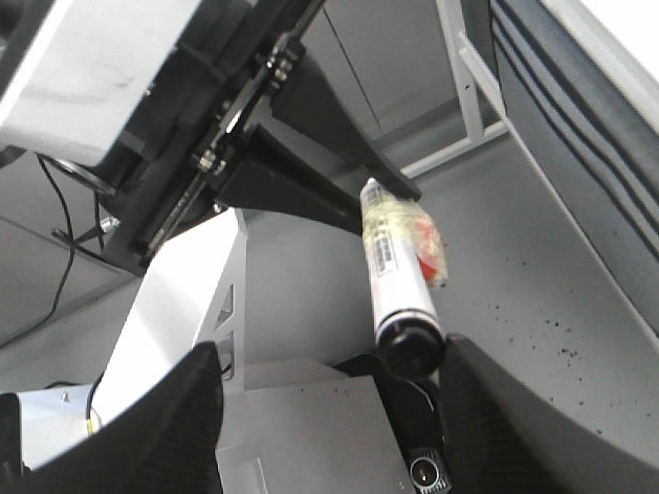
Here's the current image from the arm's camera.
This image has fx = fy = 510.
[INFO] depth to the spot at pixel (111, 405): 59.7 centimeters
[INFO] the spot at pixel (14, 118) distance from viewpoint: 9.9 centimeters
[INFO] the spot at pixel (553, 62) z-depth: 49.7 centimeters
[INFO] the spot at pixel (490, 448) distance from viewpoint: 8.8 centimeters
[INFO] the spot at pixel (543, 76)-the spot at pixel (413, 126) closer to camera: the spot at pixel (543, 76)
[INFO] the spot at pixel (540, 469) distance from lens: 6.9 centimeters
